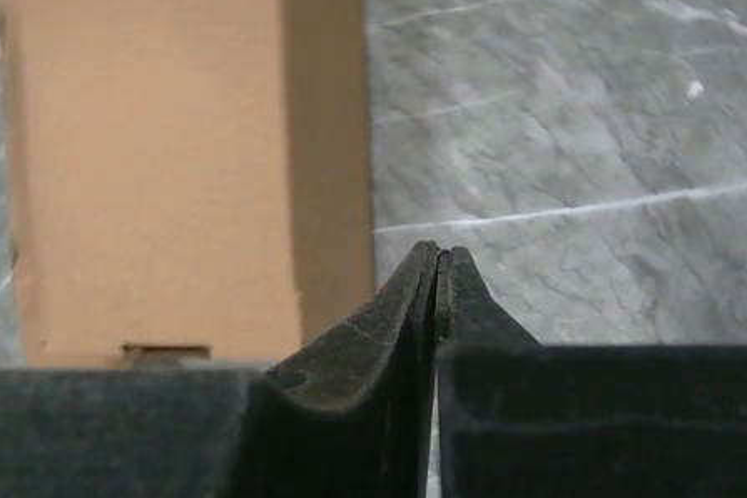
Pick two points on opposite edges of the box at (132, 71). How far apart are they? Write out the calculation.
Actual size ~ 11.6 cm
Edge pixels: (2, 80), (364, 57)
Apparent size = sqrt((364 - 2)**2 + (80 - 57)**2) = 363 px
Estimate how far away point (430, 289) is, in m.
0.119
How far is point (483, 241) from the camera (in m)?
0.230
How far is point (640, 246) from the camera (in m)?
0.220
